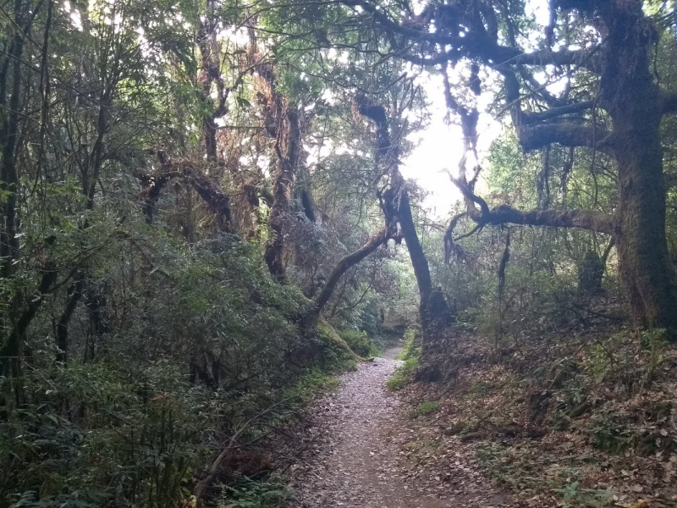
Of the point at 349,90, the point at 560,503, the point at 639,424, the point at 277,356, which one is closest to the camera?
the point at 560,503

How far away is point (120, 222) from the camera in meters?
6.80

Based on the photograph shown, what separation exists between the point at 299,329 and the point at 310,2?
937 centimetres

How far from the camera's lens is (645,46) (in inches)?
359

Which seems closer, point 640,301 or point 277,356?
point 640,301

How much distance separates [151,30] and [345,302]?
1659cm

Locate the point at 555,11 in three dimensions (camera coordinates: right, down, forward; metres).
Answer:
(4.39, -4.90, 10.01)

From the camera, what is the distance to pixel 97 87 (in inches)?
302

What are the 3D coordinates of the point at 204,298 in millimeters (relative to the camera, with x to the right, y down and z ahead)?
(-2198, 728, 8117)

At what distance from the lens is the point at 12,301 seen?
5.61 metres

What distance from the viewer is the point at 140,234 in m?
7.02

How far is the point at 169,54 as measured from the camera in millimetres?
7984

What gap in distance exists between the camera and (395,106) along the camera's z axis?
44.2ft

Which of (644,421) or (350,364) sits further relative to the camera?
(350,364)

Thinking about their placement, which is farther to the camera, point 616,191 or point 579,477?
point 616,191

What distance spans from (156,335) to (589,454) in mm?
6448

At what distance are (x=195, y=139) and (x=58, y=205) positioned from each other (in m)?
2.74

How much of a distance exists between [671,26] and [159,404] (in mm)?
11327

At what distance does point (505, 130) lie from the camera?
14.0m

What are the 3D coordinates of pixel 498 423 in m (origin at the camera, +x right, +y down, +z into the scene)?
(2.70, 2.87, 8.39)

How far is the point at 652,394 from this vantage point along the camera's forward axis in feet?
21.8

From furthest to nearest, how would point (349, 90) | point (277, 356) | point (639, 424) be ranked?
point (349, 90) → point (277, 356) → point (639, 424)

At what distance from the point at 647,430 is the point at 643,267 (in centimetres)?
350
